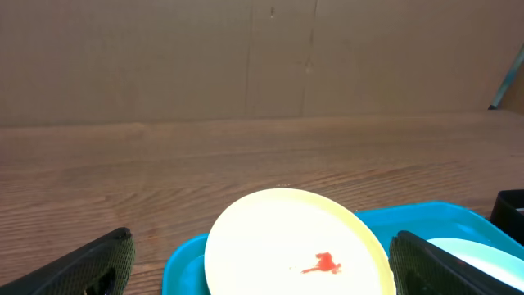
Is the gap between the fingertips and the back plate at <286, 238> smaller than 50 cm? Yes
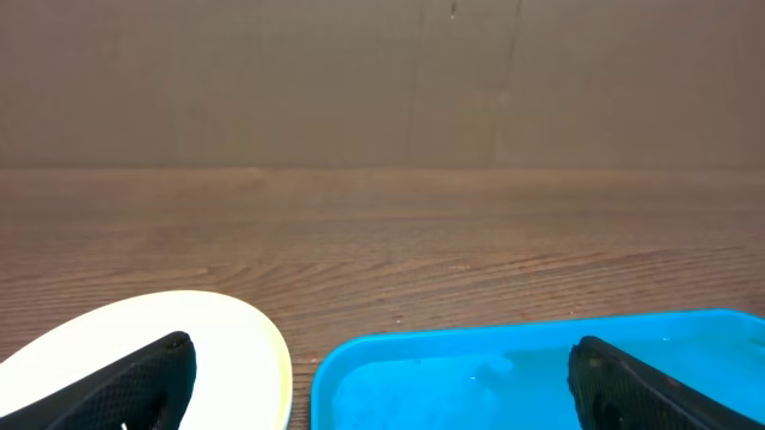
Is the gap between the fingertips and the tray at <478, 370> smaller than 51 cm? Yes
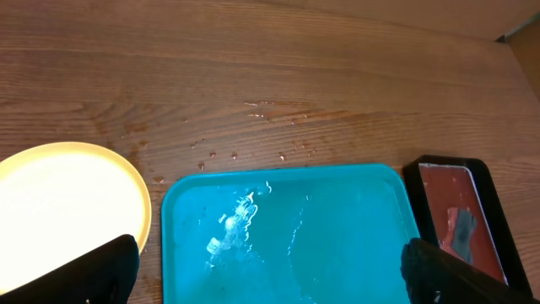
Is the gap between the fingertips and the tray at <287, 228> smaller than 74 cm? Yes
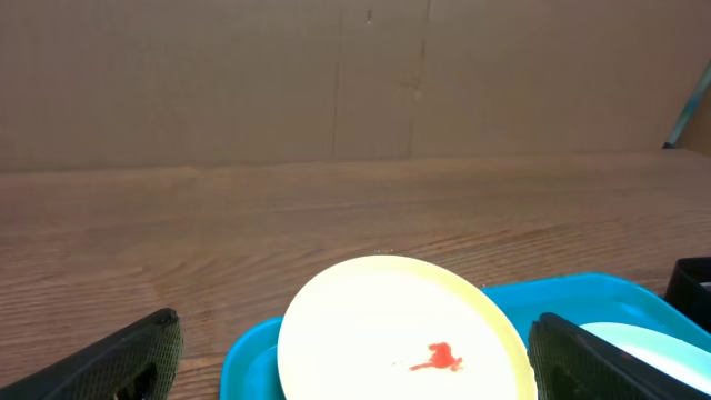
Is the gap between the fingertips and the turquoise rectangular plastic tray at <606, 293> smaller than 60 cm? Yes
